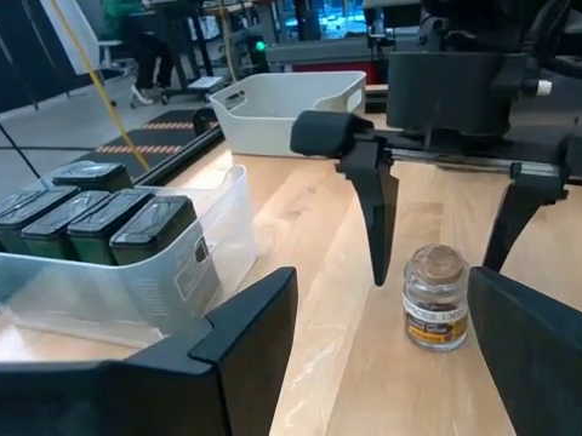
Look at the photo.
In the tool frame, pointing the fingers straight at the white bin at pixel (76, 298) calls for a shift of 18.7 centimetres left and 8.0 centimetres down.
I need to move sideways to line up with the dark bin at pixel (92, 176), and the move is 21.8 centimetres left.
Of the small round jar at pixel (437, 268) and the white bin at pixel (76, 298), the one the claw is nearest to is the small round jar.
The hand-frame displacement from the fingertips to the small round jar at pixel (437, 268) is 4.3 centimetres right, 4.8 centimetres down and 11.0 centimetres forward.
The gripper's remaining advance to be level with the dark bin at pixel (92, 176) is 21.6 centimetres.
